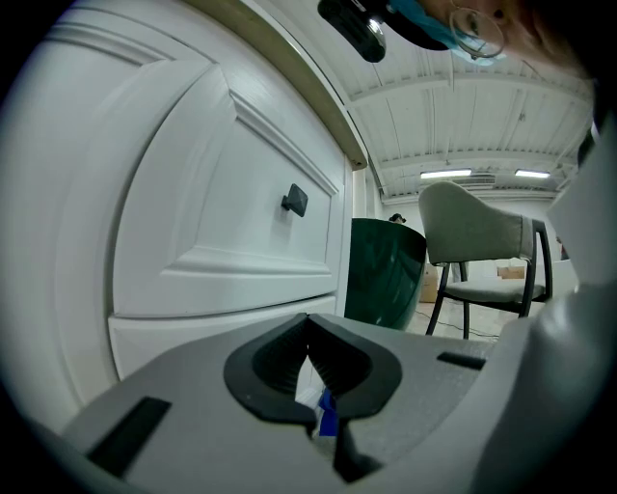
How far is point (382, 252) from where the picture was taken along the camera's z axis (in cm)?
60.0

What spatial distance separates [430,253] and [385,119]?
271.6 centimetres

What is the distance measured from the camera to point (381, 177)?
329.0cm

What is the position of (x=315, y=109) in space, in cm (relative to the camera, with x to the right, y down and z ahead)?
(1.2, -25.3, 21.4)

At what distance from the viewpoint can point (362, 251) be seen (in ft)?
2.045

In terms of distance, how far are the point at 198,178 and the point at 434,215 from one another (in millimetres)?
654

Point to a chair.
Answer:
(476, 235)

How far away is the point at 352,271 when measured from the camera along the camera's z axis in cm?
64.4

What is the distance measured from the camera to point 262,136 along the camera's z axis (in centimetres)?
13.3

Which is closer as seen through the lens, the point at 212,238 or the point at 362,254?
the point at 212,238

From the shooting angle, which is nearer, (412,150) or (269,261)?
(269,261)

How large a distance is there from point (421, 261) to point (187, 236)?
83.0cm

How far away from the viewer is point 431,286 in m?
2.186

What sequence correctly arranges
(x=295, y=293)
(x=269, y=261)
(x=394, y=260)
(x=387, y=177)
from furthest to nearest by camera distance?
(x=387, y=177) → (x=394, y=260) → (x=295, y=293) → (x=269, y=261)

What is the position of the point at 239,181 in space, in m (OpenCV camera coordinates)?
(-0.063, -0.056, 0.118)

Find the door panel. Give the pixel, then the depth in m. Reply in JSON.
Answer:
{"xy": [212, 192], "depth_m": 0.099}

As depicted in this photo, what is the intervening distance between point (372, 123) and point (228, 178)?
3.078 metres

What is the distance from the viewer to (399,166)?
2.821m

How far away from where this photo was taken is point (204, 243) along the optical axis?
0.312ft
